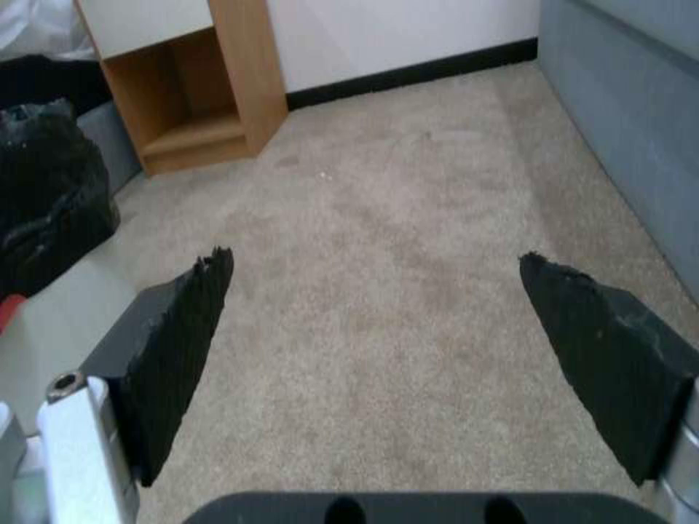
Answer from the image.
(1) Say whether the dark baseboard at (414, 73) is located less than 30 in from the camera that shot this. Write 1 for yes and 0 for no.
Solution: 0
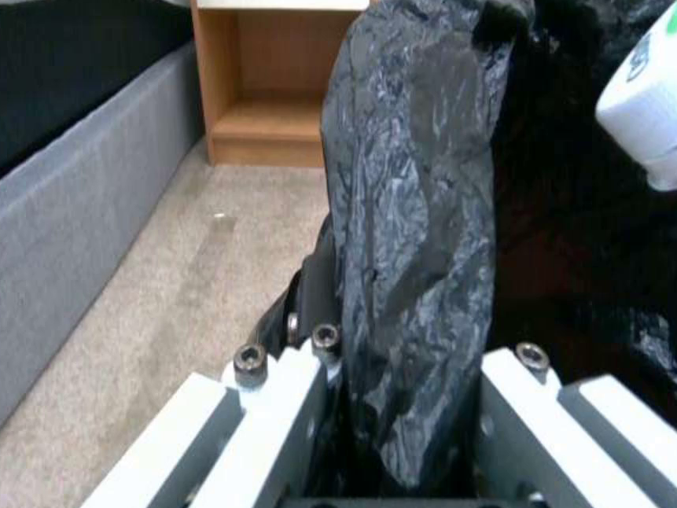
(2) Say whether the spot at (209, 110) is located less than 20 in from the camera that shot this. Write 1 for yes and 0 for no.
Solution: 0
